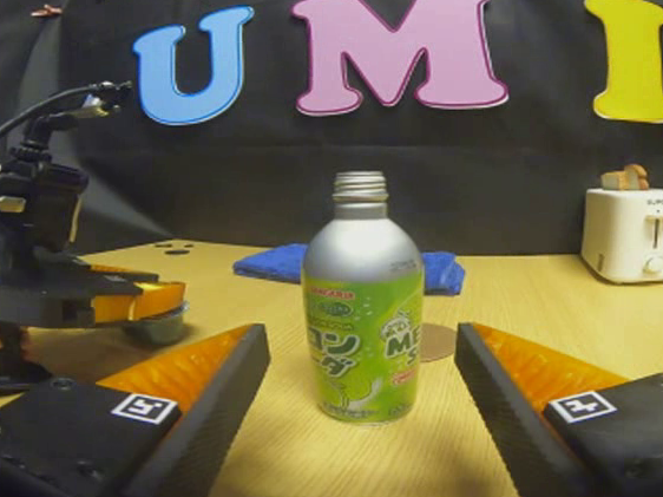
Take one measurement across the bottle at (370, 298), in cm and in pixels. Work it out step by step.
Actual size ≈ 6.5 cm
Edge pixels: (303, 298), (424, 298)
Size in the image = 424 - 303 = 121 px
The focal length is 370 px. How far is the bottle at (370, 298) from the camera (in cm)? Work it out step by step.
Distance = focal length × actual size / size in the image = 370 × 6.5 / 121 = 19.9 cm
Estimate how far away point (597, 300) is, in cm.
39.3
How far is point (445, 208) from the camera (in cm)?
65.6
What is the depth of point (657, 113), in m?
0.505
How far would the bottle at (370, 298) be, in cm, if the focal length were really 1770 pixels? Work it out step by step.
Distance = focal length × actual size / size in the image = 1770 × 6.5 / 121 = 95.1 cm
